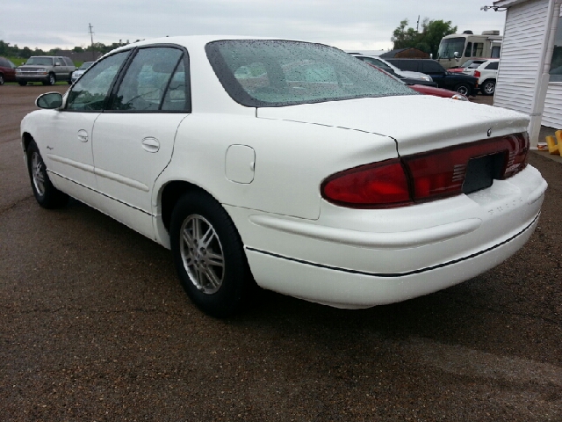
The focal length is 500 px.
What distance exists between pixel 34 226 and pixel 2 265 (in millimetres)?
902

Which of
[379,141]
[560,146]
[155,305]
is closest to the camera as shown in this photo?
[379,141]

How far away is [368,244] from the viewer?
196cm

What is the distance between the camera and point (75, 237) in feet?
13.6

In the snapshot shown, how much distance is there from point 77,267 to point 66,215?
54.1 inches

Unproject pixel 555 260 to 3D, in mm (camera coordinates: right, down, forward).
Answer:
(1978, 358, 3619)

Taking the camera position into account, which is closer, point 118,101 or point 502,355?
point 502,355

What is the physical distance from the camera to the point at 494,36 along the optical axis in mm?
28297

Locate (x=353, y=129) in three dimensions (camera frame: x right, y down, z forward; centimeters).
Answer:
(30, -33, 204)

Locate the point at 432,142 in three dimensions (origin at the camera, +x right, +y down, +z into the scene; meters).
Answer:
(0.63, -0.28, 2.08)

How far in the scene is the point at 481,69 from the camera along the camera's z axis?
21969 millimetres

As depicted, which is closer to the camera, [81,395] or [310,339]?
[81,395]

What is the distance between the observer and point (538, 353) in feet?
8.13

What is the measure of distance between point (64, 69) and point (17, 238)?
29519 mm

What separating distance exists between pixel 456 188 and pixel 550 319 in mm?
1188

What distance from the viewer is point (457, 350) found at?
2.52m

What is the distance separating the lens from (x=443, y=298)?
120 inches

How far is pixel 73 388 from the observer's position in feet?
7.34

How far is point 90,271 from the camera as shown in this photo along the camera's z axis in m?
3.49

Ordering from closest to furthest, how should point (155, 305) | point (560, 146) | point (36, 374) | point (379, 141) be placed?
point (379, 141) < point (36, 374) < point (155, 305) < point (560, 146)

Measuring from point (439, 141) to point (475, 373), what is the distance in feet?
3.59

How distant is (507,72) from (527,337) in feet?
39.7

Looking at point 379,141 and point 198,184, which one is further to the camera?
point 198,184
